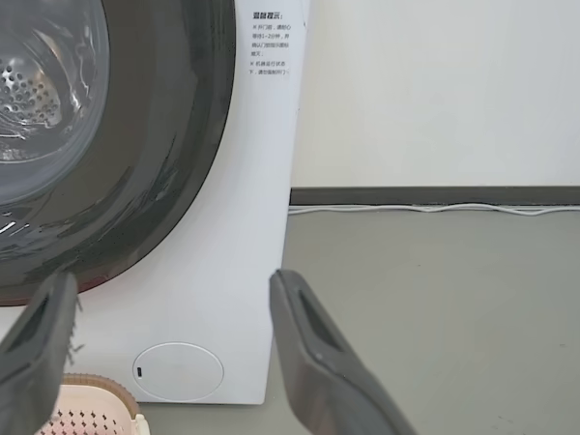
[INFO] pixel 33,116 depth: 0.391 meters
[INFO] depth reading for pixel 109,158: 0.364 meters
[INFO] pixel 123,134 camera range: 0.354 meters
[INFO] pixel 223,380 distance from lens: 0.587 meters
[INFO] pixel 109,158 → pixel 223,380 length: 0.340 meters
[INFO] camera range to pixel 538,39: 0.891 meters
